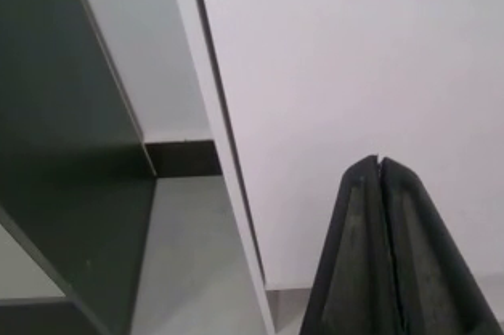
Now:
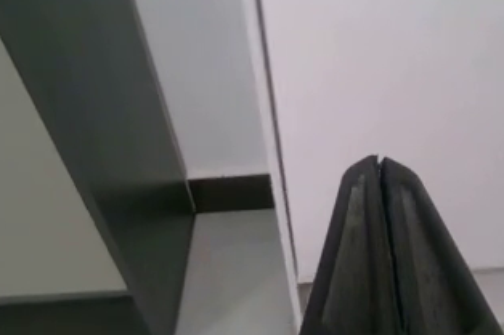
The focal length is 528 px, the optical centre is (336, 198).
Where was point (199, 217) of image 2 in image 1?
[161, 182]
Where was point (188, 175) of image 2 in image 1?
[145, 139]
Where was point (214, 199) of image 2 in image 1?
[177, 164]
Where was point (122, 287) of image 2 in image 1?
[62, 290]
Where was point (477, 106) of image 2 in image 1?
[498, 115]
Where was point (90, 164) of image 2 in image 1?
[1, 163]
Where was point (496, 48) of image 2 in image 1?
out of view
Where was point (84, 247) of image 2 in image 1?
[7, 254]
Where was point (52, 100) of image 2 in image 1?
out of view
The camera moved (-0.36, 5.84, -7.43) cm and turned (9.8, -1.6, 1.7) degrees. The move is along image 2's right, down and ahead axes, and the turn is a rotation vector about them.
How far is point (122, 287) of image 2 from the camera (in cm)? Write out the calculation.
Same point in image 1: (62, 290)
Lens distortion: small
Corrected for the turn = (62, 290) rotated by (-9.8, 1.6, -1.7) degrees = (72, 393)
Parallax in y = 393 − 287 = 106 px
Pixels from centre = 393 − 198 = 195 px
Depth = (focal length × move down − pixels from centre × move ahead) / parallax = (528 × 5.84 − 195 × (-7.43)) / 106 = (3083.52 − (-1448.85)) / 106 = 4532.37 / 106 = 42.8 cm
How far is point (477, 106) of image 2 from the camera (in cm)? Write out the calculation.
Same point in image 1: (498, 115)
Lens distortion: small
Corrected for the turn = (498, 115) rotated by (-9.8, 1.6, -1.7) degrees = (511, 201)
Parallax in y = 201 − 106 = 95 px
Pixels from centre = 201 − 198 = 3 px
Depth = (focal length × move down − pixels from centre × move ahead) / parallax = (528 × 5.84 − 3 × (-7.43)) / 95 = (3083.52 − (-22.29)) / 95 = 3105.81 / 95 = 32.7 cm
